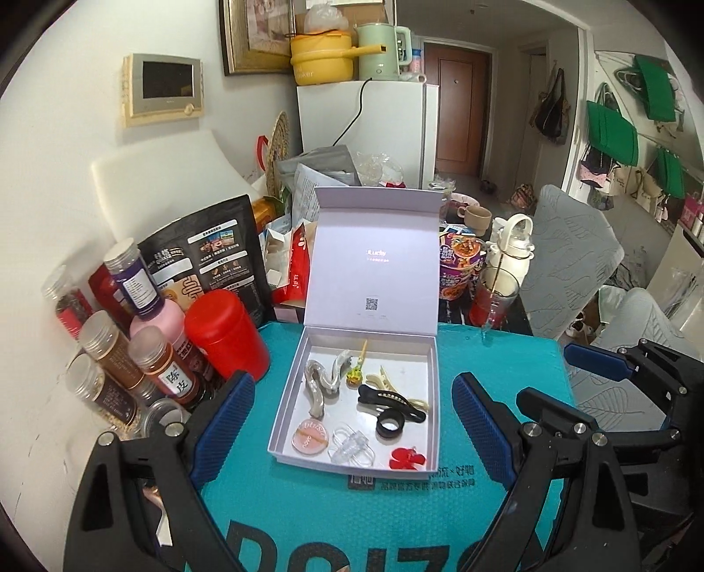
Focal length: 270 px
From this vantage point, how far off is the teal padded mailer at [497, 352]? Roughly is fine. About 45 cm
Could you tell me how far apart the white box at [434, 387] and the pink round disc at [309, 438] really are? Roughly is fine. About 20 cm
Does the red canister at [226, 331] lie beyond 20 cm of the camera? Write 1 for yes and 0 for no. 1
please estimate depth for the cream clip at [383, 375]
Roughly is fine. About 43 cm
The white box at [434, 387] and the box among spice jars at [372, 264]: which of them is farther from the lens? The box among spice jars
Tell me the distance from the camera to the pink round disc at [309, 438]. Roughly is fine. About 36 cm
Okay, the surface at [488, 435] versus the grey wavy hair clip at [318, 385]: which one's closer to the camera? The surface at [488, 435]
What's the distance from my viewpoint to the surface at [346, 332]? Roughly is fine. About 45 cm
